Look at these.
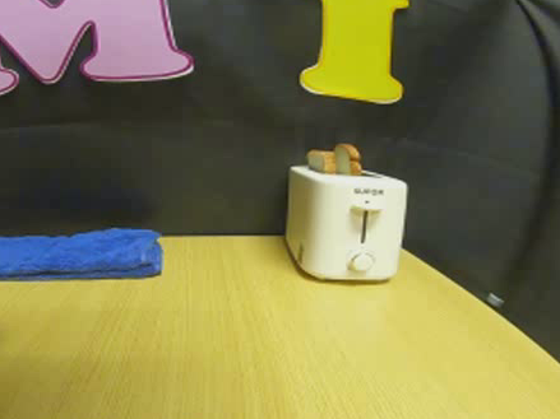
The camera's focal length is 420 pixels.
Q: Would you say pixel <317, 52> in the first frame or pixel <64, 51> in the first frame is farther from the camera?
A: Pixel <317, 52> in the first frame.
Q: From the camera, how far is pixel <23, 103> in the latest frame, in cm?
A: 53.1cm.
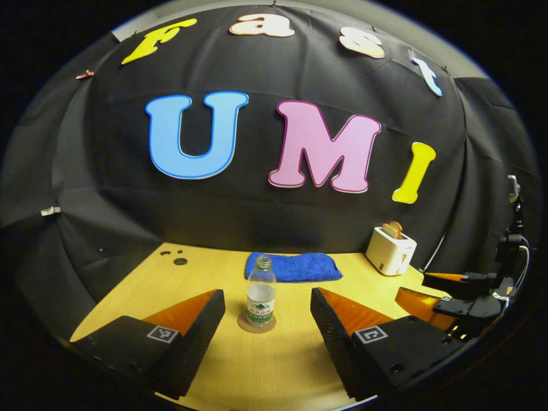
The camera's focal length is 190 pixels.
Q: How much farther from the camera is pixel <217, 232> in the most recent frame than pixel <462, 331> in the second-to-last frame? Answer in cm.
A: 10.2cm.
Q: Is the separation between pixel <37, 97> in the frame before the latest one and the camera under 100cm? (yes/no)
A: Yes.
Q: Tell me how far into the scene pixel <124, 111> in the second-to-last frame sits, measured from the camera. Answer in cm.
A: 58.7cm.
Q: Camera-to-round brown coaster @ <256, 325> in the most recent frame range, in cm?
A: 30.7cm.
